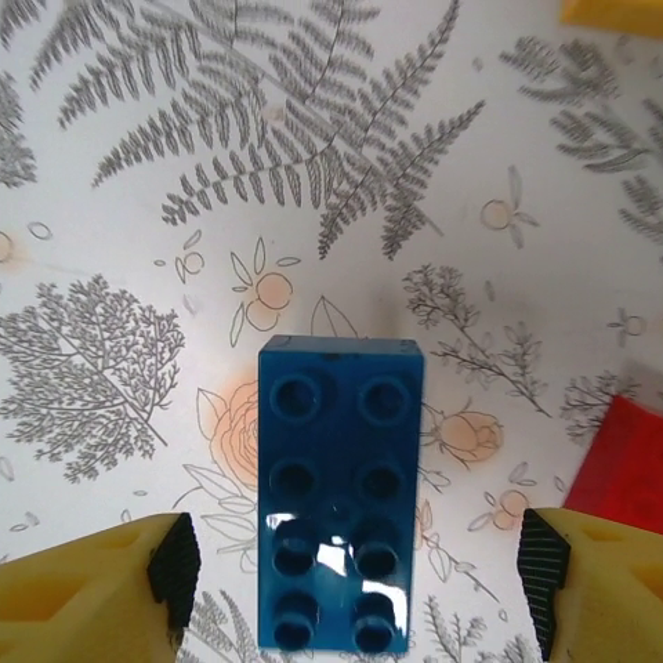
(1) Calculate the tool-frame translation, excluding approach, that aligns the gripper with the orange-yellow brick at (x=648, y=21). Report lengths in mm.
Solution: Go 74 mm to the right and 86 mm up.
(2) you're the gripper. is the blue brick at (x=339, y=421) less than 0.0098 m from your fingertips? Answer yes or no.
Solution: no
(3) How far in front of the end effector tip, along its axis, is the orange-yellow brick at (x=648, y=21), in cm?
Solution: About 8.6 cm, forward only.
